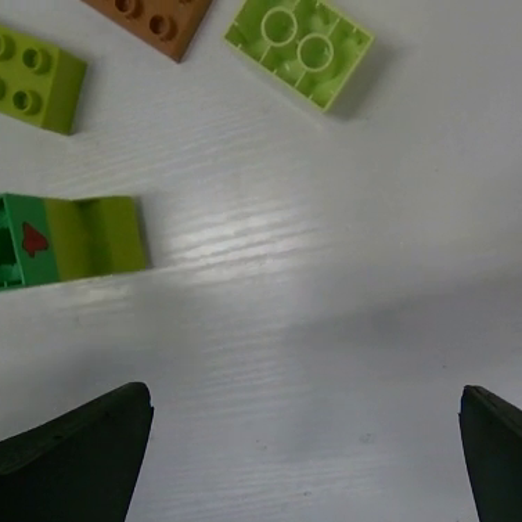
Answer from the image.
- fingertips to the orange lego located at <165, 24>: 16 cm
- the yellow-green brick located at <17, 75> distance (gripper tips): 18 cm
